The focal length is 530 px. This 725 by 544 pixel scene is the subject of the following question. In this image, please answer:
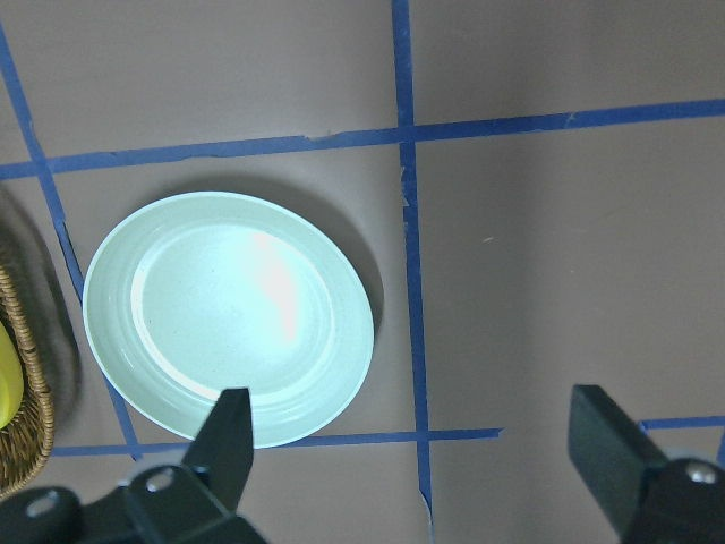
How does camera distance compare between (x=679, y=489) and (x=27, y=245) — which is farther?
(x=27, y=245)

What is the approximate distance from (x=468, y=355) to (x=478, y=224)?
0.329 feet

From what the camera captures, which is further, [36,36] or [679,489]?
[36,36]

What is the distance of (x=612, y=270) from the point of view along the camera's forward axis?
14.06 inches

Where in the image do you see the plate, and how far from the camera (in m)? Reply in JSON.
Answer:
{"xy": [228, 319], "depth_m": 0.376}

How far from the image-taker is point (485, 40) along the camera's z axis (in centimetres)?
30.4

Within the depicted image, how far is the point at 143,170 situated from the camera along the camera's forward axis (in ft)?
1.118

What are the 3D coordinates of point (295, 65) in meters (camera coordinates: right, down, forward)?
(-0.045, -0.121, 0.312)

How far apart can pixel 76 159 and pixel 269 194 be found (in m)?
0.125

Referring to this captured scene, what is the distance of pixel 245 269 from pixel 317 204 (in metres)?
0.067

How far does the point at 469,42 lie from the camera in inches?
11.99

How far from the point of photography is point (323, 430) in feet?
1.377

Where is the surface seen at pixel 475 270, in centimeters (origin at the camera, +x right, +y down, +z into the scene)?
(7.1, 0.0, 36.0)

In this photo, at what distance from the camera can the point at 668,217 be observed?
34.1 cm

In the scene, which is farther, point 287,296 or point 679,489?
point 287,296

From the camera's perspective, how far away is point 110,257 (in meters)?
0.346

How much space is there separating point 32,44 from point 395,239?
0.249 meters

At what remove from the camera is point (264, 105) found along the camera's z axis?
0.322m
